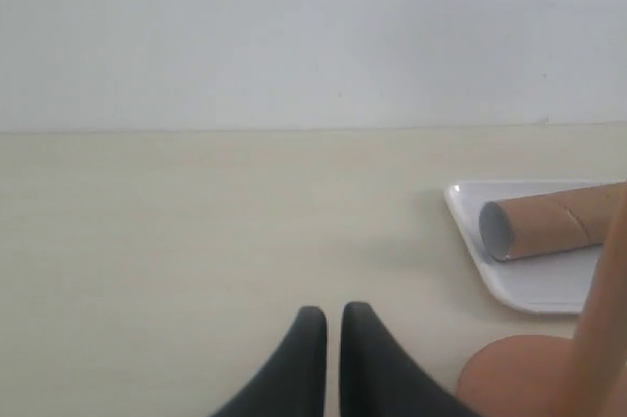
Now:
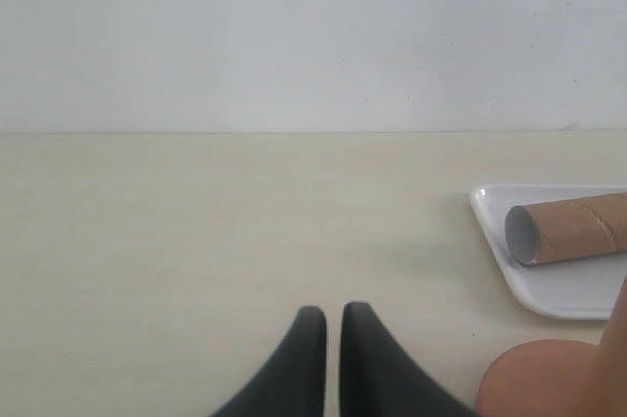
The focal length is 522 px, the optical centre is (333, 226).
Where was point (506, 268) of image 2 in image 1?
[481, 264]
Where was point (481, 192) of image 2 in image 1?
[455, 188]
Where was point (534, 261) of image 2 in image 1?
[508, 256]
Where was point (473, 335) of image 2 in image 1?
[449, 332]
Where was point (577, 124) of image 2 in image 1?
[547, 120]
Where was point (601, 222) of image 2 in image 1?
[572, 217]
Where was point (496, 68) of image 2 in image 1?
[467, 65]
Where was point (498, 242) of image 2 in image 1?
[473, 238]
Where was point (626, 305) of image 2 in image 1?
[598, 299]
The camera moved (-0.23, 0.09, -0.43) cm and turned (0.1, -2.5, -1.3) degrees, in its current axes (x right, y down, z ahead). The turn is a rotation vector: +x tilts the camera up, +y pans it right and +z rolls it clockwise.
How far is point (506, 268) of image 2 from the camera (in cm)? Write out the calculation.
Same point in image 1: (481, 264)
Lens distortion: small
With the camera's turn undone = (481, 264) rotated by (-0.1, 2.5, 1.3) degrees = (505, 269)
Parallax in x = 505 − 506 = -1 px, too small to triangulate
Depth by eye ≈ 43.5 cm
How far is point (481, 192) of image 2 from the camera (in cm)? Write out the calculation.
Same point in image 1: (455, 188)
Lens distortion: small
With the camera's turn undone = (455, 188) rotated by (-0.1, 2.5, 1.3) degrees = (480, 192)
Parallax in x = 480 − 481 = -1 px, too small to triangulate
Depth by eye ≈ 53.6 cm
